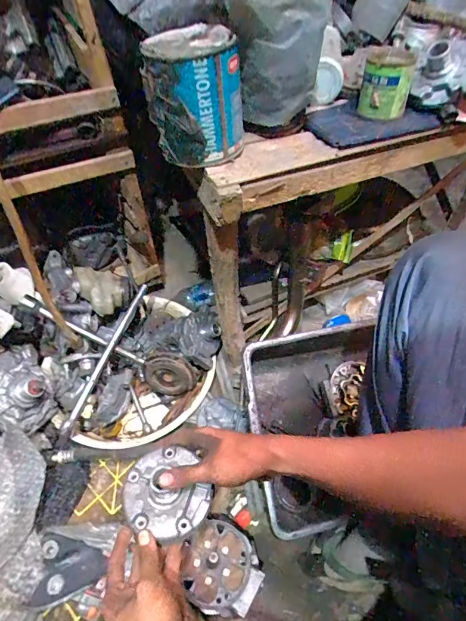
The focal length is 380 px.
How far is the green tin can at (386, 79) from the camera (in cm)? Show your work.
Endpoints: (394, 47), (380, 120)
True size ≈ 10.7 cm
Apparent size = √((394 − 380)² + (120 − 47)²) = 74 px
Distance = focal length × true size / apparent size = 380 × 10.7 / 74 = 54.9 cm
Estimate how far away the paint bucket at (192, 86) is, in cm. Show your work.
Endpoints: (194, 24), (194, 168)
True size ≈ 17.7 cm
Apparent size = 168 − 24 = 144 px
Distance = focal length × true size / apparent size = 380 × 17.7 / 144 = 46.7 cm
